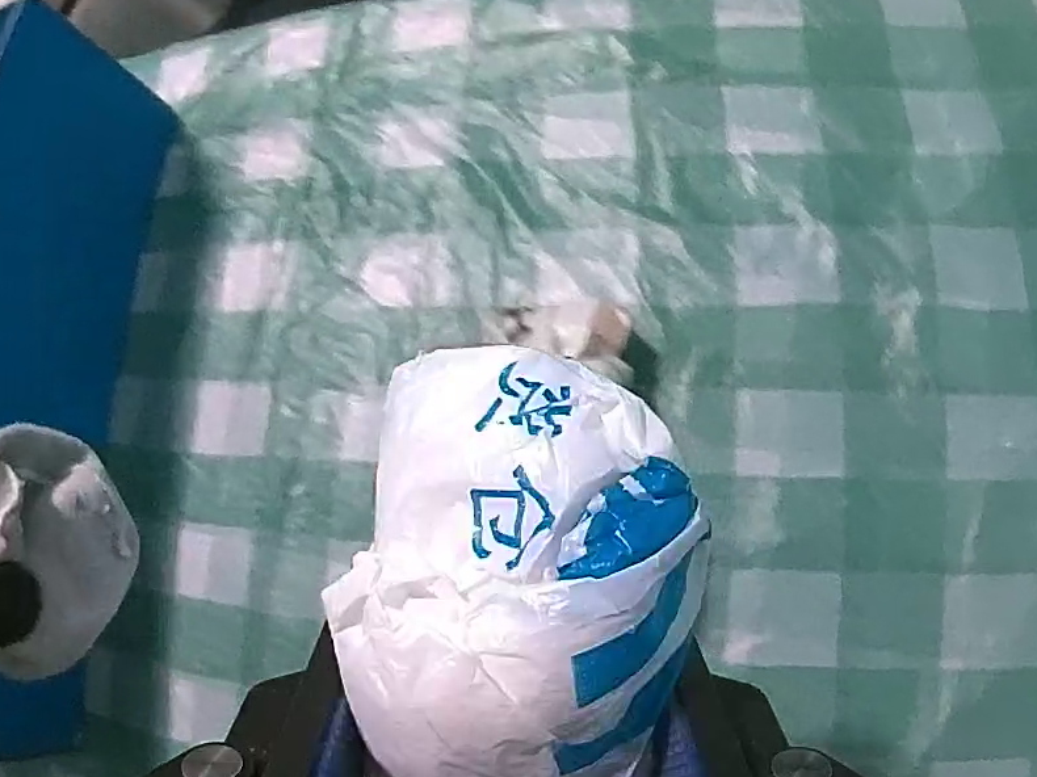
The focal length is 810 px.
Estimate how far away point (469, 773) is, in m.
0.089
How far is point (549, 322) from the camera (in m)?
0.261
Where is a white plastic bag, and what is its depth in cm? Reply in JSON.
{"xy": [528, 589], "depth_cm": 8.3}
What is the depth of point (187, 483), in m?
0.314
